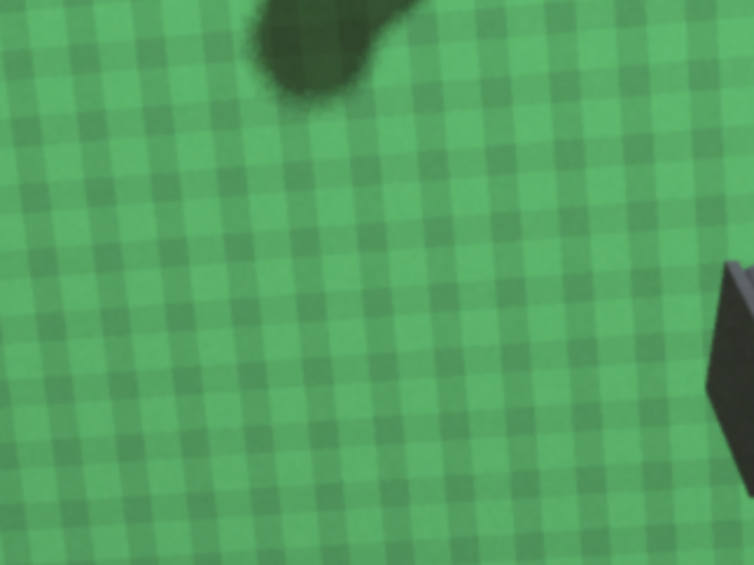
**Question:** Move the end effector until it points at the surface at x=661, y=528 — how far in each direction, sideways and vertical, in cm? A rough figure will do. Leave out the unit. Positive means right and up.
**Answer:** (8, -13)

**Question:** whats the distance to the surface at x=461, y=351 from the gripper fingers
[cm] A rough figure will do. Leave out the unit.
**Answer:** 15

**Question:** Estimate the distance between the camera and the surface at x=661, y=528. [cm] A rough figure will do. Leave out the unit.
**Answer:** 31

